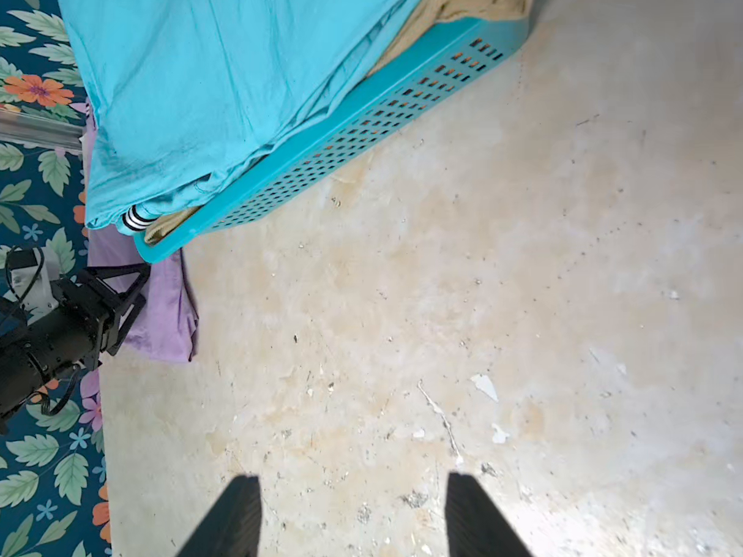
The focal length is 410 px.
In the left-right direction, the turquoise cloth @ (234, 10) is displaced from the claw by 57 mm to the left.
Counting only the direction the gripper points, the turquoise cloth is ahead of the jaw tips by 209 mm.
The end-effector-frame vertical offset from the gripper line to the turquoise cloth comes out to 106 mm up.
